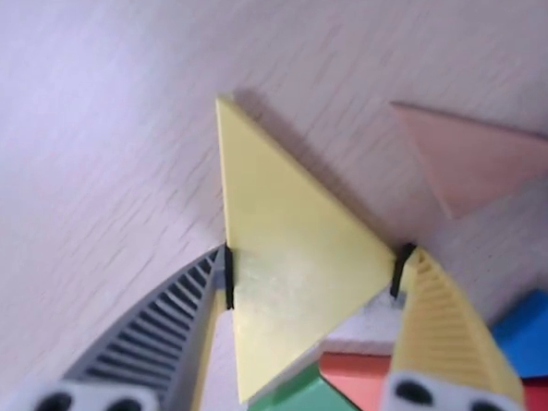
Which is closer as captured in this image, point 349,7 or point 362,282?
point 349,7

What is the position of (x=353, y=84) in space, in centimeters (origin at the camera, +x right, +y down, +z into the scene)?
(1.9, -2.9, 10.1)

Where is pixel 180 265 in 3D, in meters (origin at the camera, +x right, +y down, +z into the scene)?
(-0.028, 0.018, 0.124)

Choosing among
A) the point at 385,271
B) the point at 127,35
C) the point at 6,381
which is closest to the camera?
the point at 127,35

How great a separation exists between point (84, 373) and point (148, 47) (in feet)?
0.24

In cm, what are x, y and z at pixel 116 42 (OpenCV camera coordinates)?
(-3.8, -3.9, 9.9)

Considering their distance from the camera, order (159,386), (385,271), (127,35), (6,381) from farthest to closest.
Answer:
(6,381) > (385,271) > (127,35) > (159,386)

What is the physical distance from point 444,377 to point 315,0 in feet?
0.27

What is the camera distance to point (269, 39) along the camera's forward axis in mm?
97

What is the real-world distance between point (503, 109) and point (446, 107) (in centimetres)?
1.3

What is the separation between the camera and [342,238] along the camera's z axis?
0.12 meters

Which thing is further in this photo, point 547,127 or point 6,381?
point 6,381

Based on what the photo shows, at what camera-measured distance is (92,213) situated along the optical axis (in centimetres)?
11.9

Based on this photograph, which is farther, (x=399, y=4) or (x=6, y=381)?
(x=6, y=381)

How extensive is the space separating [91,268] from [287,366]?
0.228 ft

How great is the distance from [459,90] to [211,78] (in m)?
0.06

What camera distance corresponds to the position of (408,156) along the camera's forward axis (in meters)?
0.11

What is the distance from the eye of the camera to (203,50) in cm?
9.8

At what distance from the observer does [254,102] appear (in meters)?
0.10

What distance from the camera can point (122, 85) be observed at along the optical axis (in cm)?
10.3

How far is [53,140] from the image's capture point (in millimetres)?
110

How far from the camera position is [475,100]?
0.330 ft

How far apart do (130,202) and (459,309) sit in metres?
0.09
